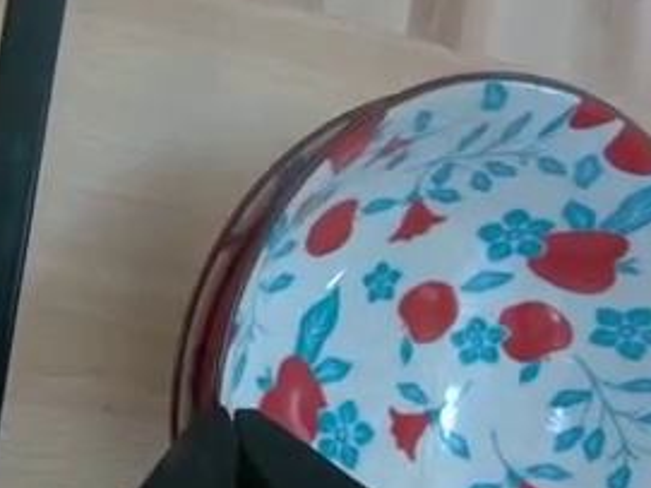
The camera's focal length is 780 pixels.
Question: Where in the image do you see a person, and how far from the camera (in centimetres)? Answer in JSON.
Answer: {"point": null, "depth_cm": null}

Question: Compute the norm of the vector from the point at 616,397 to the point at 613,316. Measure in centimetres. Answer in JSON.
Answer: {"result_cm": 1.8}

Question: Checking: how far is the point at 366,364 from my camera right now? Measure in centimetres. Answer in JSON.
Answer: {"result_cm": 17.9}

Question: Is the camera more than 10cm away from the stacked floral bowls @ 479,320? Answer in JSON.
Answer: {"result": true}

